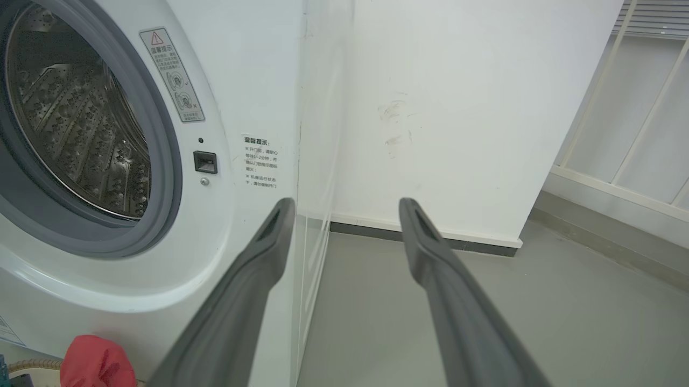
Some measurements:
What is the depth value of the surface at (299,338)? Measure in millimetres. About 444 mm.
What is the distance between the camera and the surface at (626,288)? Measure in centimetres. About 86.9 cm.
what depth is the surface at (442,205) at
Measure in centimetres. About 93.5 cm.
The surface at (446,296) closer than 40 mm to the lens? No.
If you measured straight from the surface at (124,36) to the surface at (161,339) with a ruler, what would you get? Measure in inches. About 16.0 in.
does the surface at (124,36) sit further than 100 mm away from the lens Yes.
